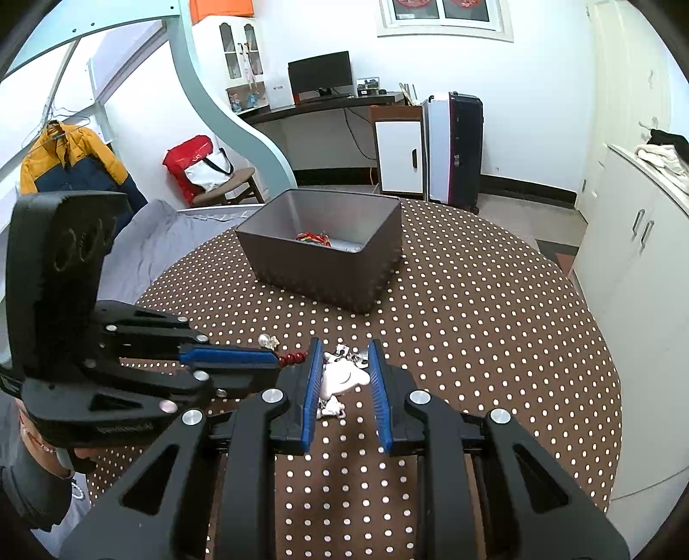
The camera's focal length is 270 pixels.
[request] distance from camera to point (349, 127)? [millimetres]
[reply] 1924
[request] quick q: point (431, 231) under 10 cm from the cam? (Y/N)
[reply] N
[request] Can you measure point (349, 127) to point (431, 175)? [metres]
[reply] 0.887
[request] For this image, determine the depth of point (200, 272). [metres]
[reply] 0.316
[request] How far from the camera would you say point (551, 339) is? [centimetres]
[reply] 16.9
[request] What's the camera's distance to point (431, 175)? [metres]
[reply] 1.501
